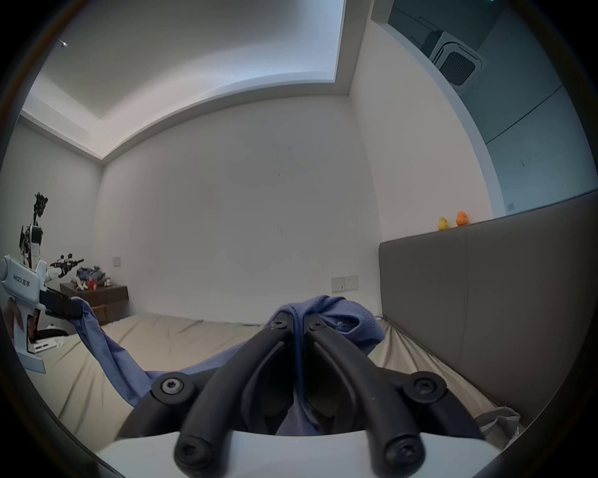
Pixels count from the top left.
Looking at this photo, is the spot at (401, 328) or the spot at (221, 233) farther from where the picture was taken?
the spot at (221, 233)
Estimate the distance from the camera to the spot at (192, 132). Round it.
126 centimeters
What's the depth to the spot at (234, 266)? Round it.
114 centimeters
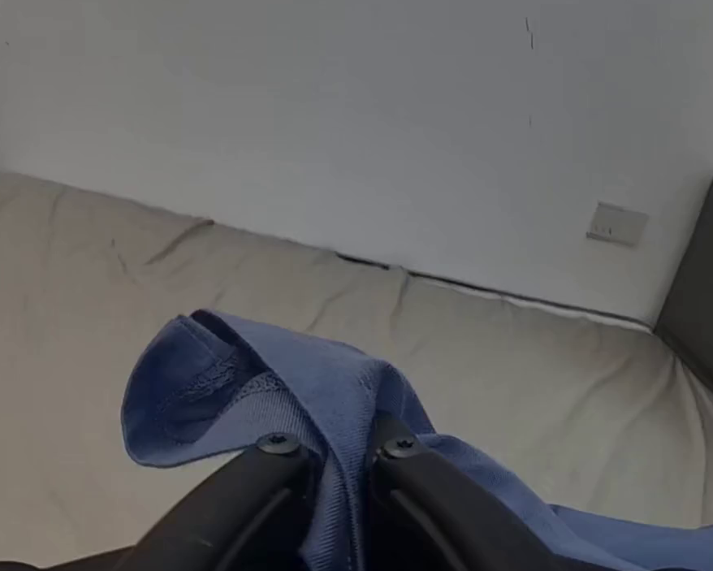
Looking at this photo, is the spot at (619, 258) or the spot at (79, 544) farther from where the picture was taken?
the spot at (619, 258)
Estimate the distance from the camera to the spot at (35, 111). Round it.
101 centimeters
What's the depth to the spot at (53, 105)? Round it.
100 centimeters
